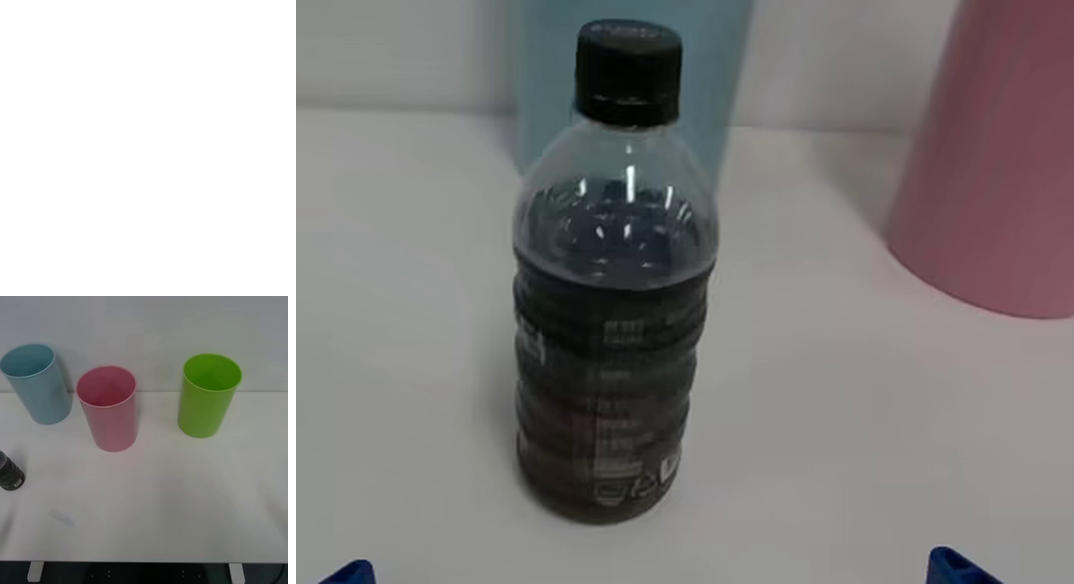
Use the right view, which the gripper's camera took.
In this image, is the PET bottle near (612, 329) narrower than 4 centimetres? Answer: no
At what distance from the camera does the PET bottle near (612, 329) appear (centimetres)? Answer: approx. 23.2 centimetres
